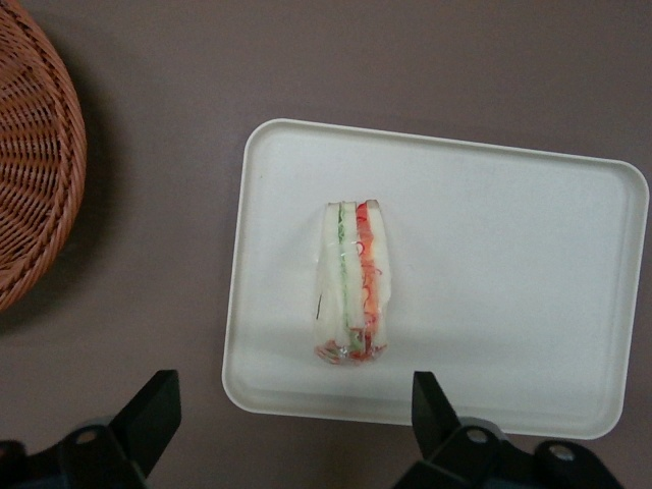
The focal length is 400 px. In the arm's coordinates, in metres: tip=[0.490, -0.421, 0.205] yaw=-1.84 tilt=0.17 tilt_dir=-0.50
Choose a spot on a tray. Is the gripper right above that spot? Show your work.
Tray: pixel (514, 245)
Going straight down, the gripper lands at: (305, 307)
Gap right in the picture: about 0.199 m
Gap up in the picture: about 0.056 m
Picture right, in the arm's axes = (cos(yaw), sin(yaw)) = (cos(-1.84), sin(-1.84)) = (-0.266, -0.964)
Picture up, in the arm's axes = (-sin(yaw), cos(yaw)) = (0.964, -0.266)
Move = gap right * picture right + gap up * picture up = 0.199 * (-0.266, -0.964) + 0.056 * (0.964, -0.266) = (0.001, -0.207) m
Target = tip + move = (0.490, -0.421) + (0.001, -0.207) = (0.491, -0.628) m
Distance to move = sqrt(0.001^2 + (-0.207)^2) = 0.207 m
Lined up (within 0.02 m)? 0.207 >= 0.02, so no
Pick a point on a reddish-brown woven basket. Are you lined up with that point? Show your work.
Reddish-brown woven basket: pixel (42, 124)
Going straight down, the gripper lands at: (305, 307)
Gap right in the picture: about -0.224 m
Gap up in the picture: about 0.163 m
Picture right, in the arm's axes = (cos(yaw), sin(yaw)) = (cos(-1.84), sin(-1.84)) = (-0.266, -0.964)
Picture up, in the arm's axes = (-sin(yaw), cos(yaw)) = (0.964, -0.266)
Move = gap right * picture right + gap up * picture up = -0.224 * (-0.266, -0.964) + 0.163 * (0.964, -0.266) = (0.217, 0.173) m
Target = tip + move = (0.490, -0.421) + (0.217, 0.173) = (0.707, -0.248) m
Distance to move = sqrt(0.217^2 + 0.173^2) = 0.278 m
Lined up (within 0.02 m)? 0.278 >= 0.02, so no
